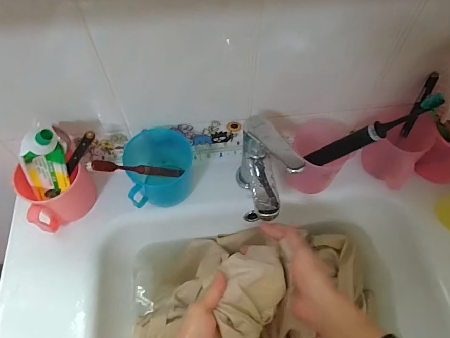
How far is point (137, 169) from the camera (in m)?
0.493
